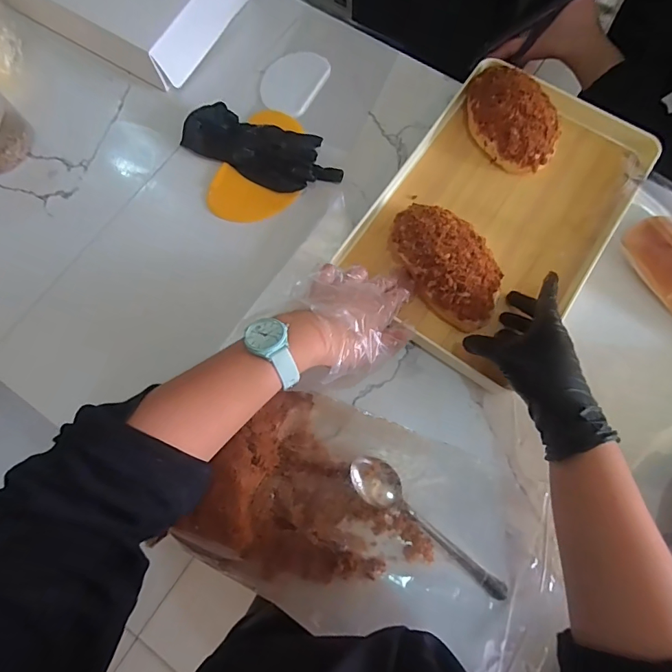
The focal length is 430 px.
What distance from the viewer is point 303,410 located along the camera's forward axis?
39.8 cm

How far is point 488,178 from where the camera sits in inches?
19.41

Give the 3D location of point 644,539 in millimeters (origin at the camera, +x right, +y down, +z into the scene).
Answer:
(199, 131, 276)

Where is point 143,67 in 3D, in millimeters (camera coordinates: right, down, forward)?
(-246, -343, 546)

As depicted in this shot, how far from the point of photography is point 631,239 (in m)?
0.45

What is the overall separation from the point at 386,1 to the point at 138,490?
1.54m

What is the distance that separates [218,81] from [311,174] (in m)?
0.20

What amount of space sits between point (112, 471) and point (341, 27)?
23.18 inches

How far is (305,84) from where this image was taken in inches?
21.16

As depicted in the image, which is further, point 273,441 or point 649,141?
point 649,141

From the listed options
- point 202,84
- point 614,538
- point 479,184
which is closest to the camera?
point 614,538

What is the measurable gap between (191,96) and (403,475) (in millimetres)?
521

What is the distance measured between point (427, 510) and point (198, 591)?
103.0 cm

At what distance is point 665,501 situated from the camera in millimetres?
404

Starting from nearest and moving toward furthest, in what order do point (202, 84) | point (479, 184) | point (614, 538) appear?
point (614, 538) < point (479, 184) < point (202, 84)

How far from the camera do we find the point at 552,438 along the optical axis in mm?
324

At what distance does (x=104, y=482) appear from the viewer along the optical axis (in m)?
0.26

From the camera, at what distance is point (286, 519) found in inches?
15.29

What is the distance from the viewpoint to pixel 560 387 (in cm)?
32.3

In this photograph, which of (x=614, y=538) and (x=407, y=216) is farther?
(x=407, y=216)

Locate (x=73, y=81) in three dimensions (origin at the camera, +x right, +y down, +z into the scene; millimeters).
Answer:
(-333, -323, 543)

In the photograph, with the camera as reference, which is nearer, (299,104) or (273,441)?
(273,441)

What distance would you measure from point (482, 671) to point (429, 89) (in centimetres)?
61.2
